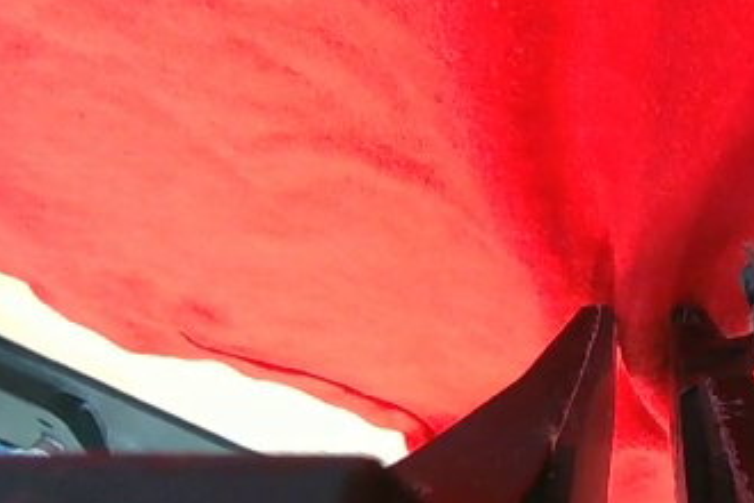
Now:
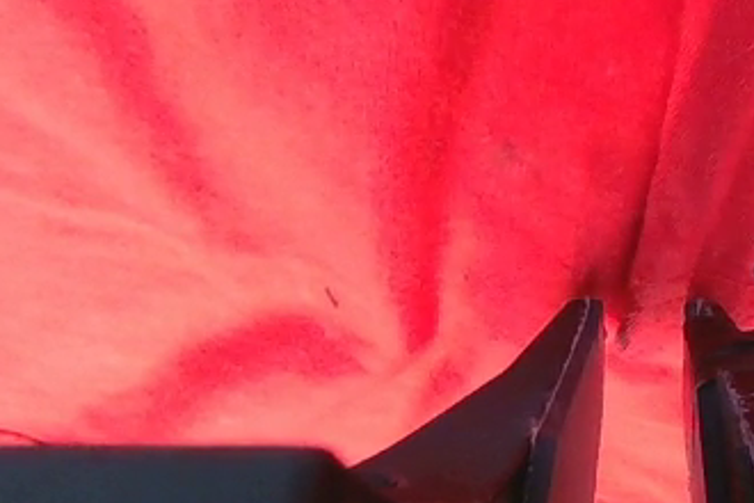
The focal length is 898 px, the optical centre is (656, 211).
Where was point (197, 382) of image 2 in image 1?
hidden
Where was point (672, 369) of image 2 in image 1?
out of view
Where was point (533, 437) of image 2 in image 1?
on the gripper
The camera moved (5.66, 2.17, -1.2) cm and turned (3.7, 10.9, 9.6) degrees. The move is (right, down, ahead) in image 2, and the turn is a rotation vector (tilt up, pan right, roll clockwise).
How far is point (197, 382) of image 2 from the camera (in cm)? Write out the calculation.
Match in image 1: hidden, so can't triangulate
Depth: about 18.8 cm
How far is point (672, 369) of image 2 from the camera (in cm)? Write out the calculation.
Match in image 1: out of view, so can't triangulate
Depth: about 16.3 cm
